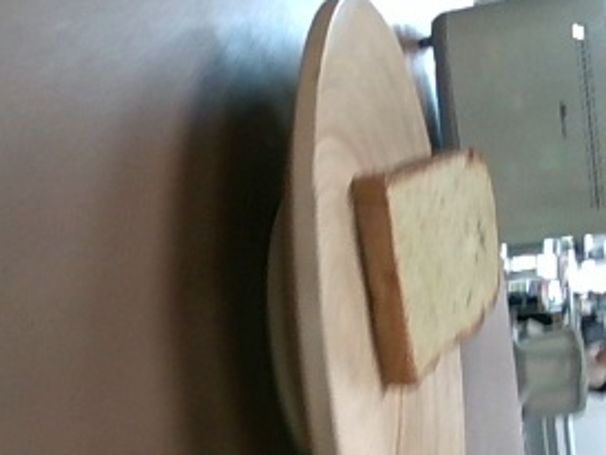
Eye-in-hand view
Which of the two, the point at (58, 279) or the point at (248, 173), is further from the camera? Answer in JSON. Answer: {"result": "point at (248, 173)"}
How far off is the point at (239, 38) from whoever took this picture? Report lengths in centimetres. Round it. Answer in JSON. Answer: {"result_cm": 36}
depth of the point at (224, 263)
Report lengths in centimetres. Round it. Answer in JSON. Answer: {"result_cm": 32}
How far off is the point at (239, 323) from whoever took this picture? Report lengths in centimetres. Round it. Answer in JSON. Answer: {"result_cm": 33}
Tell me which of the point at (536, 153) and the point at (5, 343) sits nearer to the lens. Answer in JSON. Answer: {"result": "point at (5, 343)"}
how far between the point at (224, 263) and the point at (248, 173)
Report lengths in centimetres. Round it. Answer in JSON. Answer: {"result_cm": 5}
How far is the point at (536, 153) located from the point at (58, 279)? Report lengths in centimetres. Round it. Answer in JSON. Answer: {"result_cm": 67}
